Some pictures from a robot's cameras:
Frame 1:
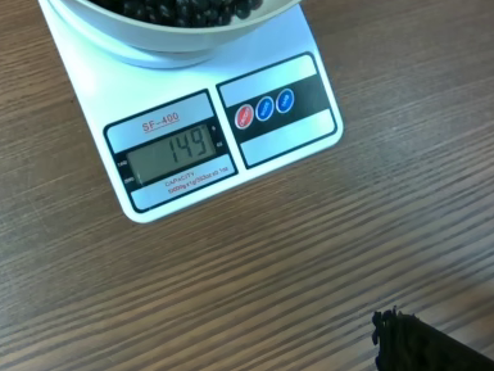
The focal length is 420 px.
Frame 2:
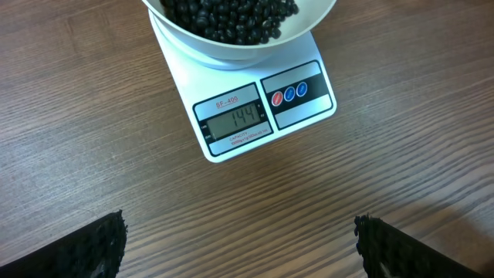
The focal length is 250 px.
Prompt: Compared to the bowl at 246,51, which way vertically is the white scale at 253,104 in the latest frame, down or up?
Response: Down.

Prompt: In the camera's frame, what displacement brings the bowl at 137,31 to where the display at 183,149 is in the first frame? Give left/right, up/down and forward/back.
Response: 2 centimetres to the right; 4 centimetres down; 8 centimetres forward.

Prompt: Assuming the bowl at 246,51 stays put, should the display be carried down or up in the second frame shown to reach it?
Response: Up.

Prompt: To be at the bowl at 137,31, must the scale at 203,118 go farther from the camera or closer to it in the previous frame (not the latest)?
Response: Closer.

